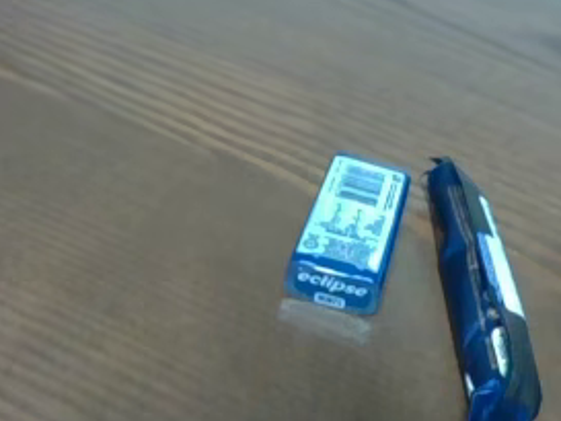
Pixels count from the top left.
Taking depth into account, point (354, 350) and point (465, 317) are 47 millimetres apart.
The vector from point (510, 411) to point (142, 337) has a length of 142 millimetres.
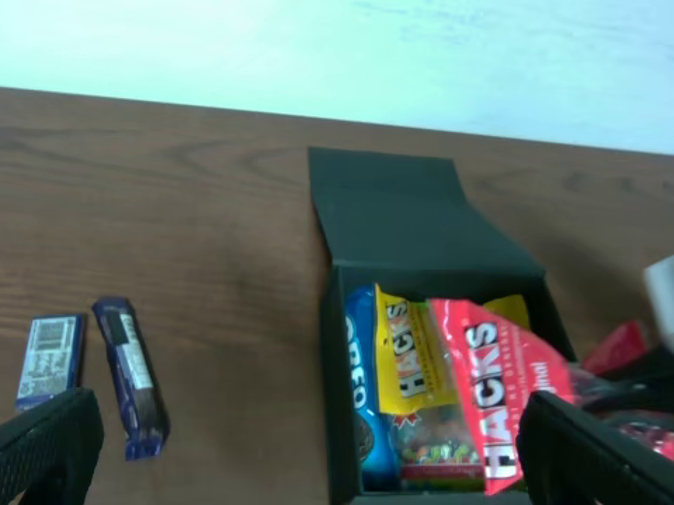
Taking depth into account, point (391, 56) and point (593, 32) are 261 millimetres apart.
The vector from point (323, 421) to point (245, 100) has a length of 436 millimetres.
